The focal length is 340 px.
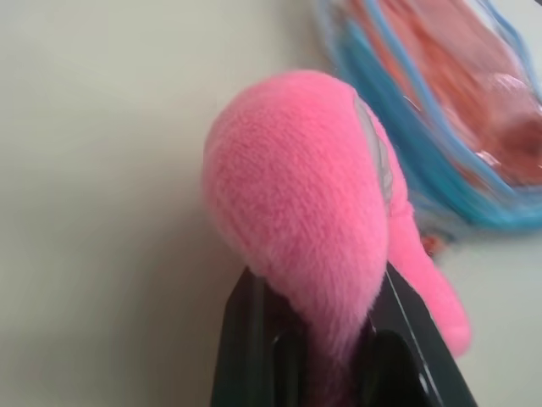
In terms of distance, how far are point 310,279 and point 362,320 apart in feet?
0.038

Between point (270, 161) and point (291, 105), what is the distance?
0.012m

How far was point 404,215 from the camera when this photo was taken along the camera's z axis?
11.0cm

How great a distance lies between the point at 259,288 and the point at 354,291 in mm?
16

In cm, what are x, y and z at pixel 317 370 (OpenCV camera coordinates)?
(0.8, 3.0, 6.0)

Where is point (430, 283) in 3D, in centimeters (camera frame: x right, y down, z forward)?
(5.0, 2.5, 10.4)

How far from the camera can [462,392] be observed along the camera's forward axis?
5.3 cm

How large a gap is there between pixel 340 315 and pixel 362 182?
0.023 meters

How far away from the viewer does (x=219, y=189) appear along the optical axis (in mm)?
60

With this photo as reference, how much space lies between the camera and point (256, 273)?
0.198ft

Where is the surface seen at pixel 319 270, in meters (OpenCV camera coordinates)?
(0.008, 0.011, 0.055)

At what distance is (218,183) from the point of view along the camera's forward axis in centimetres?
6.0

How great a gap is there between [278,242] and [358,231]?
1.4 centimetres

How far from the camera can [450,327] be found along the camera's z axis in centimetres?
9.8

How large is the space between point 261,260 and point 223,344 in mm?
15

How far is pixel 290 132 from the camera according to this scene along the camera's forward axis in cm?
6.0

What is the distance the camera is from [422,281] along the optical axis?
10.1 cm

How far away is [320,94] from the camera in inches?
2.62
